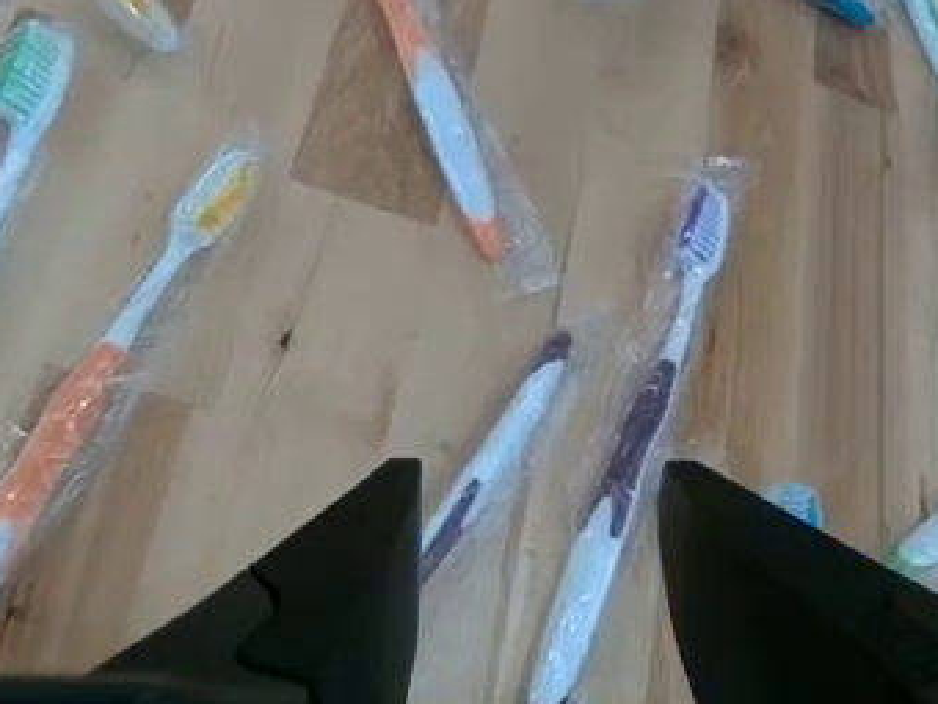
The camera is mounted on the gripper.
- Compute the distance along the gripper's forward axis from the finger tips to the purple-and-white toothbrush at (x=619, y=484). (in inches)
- Around 5.3 in forward.
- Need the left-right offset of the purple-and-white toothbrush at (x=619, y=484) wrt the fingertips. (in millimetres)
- That's 36 mm right.
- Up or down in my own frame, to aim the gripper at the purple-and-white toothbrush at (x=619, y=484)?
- Move down.
